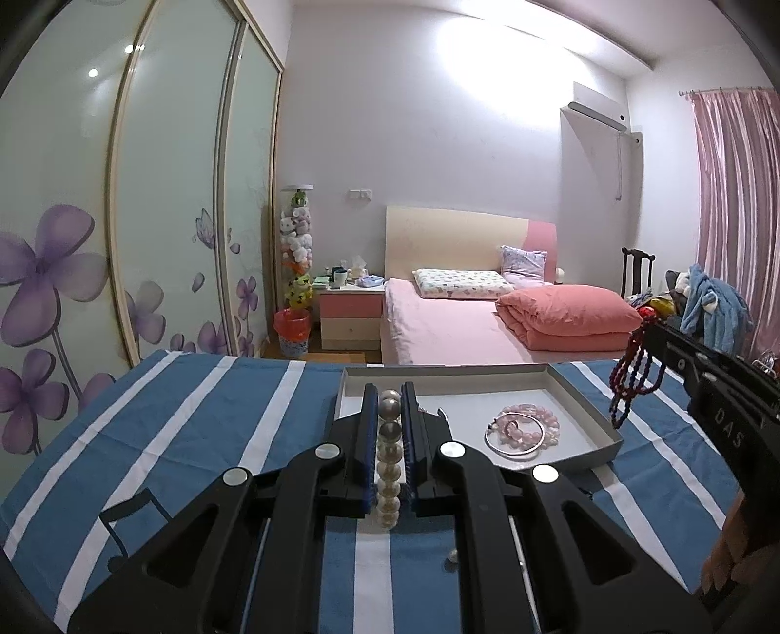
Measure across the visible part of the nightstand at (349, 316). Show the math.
Physical span ≈ 46.3 cm
Edges: (349, 349), (350, 284)
Span in the image = √((350 − 349)² + (349 − 284)²) = 65 px
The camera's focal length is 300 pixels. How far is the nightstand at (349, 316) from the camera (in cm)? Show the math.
Distance = focal length × physical span ÷ span in the image = 300 × 46.3 ÷ 65 = 213.7 cm
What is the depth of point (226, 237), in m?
1.399
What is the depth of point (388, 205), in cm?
217.3
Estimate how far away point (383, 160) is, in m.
2.064
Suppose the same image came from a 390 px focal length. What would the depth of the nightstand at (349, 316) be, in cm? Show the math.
Distance = focal length × physical span ÷ span in the image = 390 × 46.3 ÷ 65 = 277.8 cm
